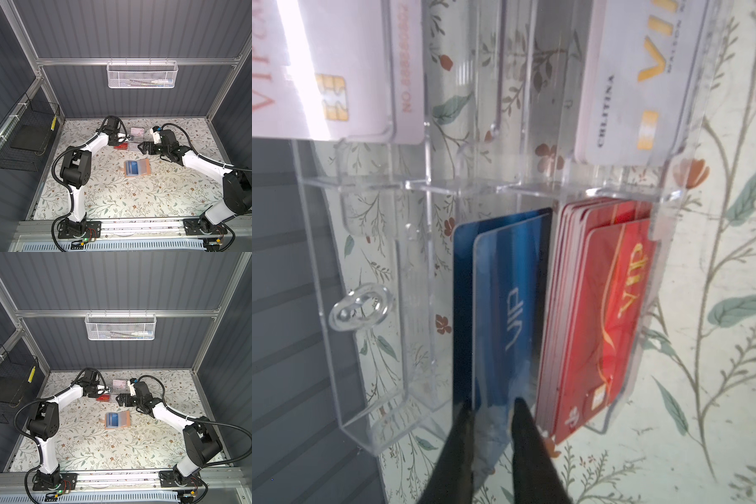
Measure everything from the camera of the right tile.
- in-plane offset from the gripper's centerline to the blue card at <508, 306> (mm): right by 7, up by 26
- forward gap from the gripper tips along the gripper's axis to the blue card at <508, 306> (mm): 21
